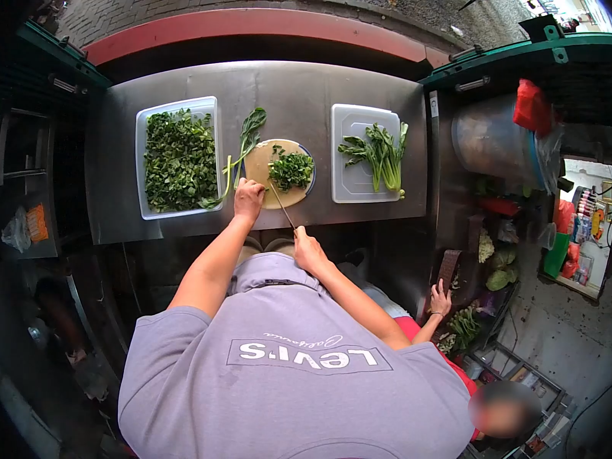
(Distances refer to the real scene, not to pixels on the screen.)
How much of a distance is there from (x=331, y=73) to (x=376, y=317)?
0.778 m

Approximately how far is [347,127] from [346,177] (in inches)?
7.01

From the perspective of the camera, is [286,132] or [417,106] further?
[417,106]

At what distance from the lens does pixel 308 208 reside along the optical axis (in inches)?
32.44

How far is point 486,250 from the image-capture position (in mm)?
910

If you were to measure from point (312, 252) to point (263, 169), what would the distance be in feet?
1.045

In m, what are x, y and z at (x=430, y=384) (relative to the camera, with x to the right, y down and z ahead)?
(0.160, 0.206, 0.227)

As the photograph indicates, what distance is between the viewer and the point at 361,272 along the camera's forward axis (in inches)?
67.58

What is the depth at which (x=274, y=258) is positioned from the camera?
62.5 cm

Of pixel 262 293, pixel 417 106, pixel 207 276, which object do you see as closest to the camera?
pixel 207 276

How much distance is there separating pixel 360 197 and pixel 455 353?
125.9 cm

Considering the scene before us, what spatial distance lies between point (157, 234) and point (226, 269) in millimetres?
1255

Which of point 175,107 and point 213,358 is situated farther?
point 175,107

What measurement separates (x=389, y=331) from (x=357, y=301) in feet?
0.342

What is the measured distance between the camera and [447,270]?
855mm

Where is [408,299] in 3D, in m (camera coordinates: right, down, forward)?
(0.532, 0.369, 1.113)

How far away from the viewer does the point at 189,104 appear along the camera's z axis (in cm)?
62.4

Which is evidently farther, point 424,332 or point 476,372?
point 476,372

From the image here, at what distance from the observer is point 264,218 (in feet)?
2.588

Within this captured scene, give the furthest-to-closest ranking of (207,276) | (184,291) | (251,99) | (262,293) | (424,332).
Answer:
(424,332) > (251,99) > (262,293) > (207,276) > (184,291)

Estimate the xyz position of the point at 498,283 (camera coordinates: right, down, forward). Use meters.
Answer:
(1.086, 0.309, 0.981)

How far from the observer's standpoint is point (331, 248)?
1.635 m

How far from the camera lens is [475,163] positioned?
2.555 feet
